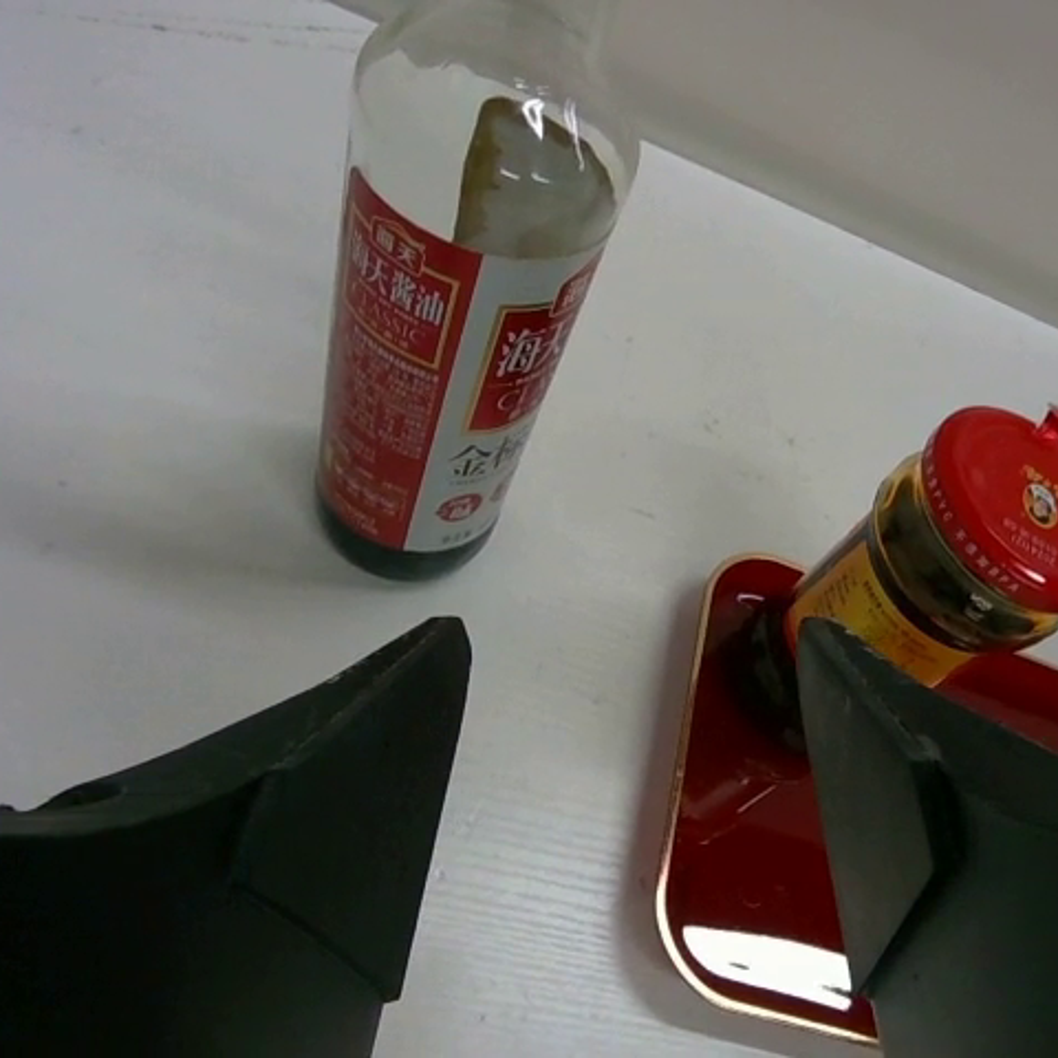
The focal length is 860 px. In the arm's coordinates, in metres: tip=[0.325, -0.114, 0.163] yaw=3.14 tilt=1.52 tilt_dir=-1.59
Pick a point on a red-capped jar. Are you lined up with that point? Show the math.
Red-capped jar: pixel (970, 552)
Where the gripper would land if it went straight down: (445, 865)
Gap right in the picture ~ 0.100 m
Gap up in the picture ~ 0.054 m
Picture right, in the arm's axes = (cos(yaw), sin(yaw)) = (cos(3.14), sin(3.14)) = (-1.000, 0.002)
Picture up, in the arm's axes = (-sin(yaw), cos(yaw)) = (-0.002, -1.000)
Move = gap right * picture right + gap up * picture up = 0.100 * (-1.000, 0.002) + 0.054 * (-0.002, -1.000) = (-0.100, -0.054) m
Goal = tip + move = (0.325, -0.114) + (-0.100, -0.054) = (0.225, -0.168) m
Length of the move = sqrt((-0.100)**2 + (-0.054)**2) = 0.114 m
Lined up (within 0.02 m)? 0.114 >= 0.02, so no
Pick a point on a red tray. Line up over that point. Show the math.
Red tray: pixel (728, 882)
Where the gripper would land if it went straight down: (445, 865)
Gap right in the picture ~ 0.095 m
Gap up in the picture ~ 0.003 m
Picture right, in the arm's axes = (cos(yaw), sin(yaw)) = (cos(3.14), sin(3.14)) = (-1.000, 0.002)
Picture up, in the arm's axes = (-sin(yaw), cos(yaw)) = (-0.002, -1.000)
Move = gap right * picture right + gap up * picture up = 0.095 * (-1.000, 0.002) + 0.003 * (-0.002, -1.000) = (-0.095, -0.003) m
Goal = tip + move = (0.325, -0.114) + (-0.095, -0.003) = (0.230, -0.117) m
Length of the move = sqrt((-0.095)**2 + (-0.003)**2) = 0.095 m
Already lined up (within 0.02 m)? 0.095 >= 0.02, so no
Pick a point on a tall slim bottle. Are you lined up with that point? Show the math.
Tall slim bottle: pixel (463, 331)
Where the gripper would land if it went straight down: (445, 865)
Gap right in the picture ~ -0.035 m (as if seen from straight overhead; perspective puts the point's pixel right of the landing spot)
Gap up in the picture ~ 0.085 m
Picture right, in the arm's axes = (cos(yaw), sin(yaw)) = (cos(3.14), sin(3.14)) = (-1.000, 0.002)
Picture up, in the arm's axes = (-sin(yaw), cos(yaw)) = (-0.002, -1.000)
Move = gap right * picture right + gap up * picture up = -0.035 * (-1.000, 0.002) + 0.085 * (-0.002, -1.000) = (0.035, -0.085) m
Goal = tip + move = (0.325, -0.114) + (0.035, -0.085) = (0.360, -0.199) m
Length of the move = sqrt(0.035**2 + (-0.085)**2) = 0.092 m
Lined up (within 0.02 m)? 0.092 >= 0.02, so no
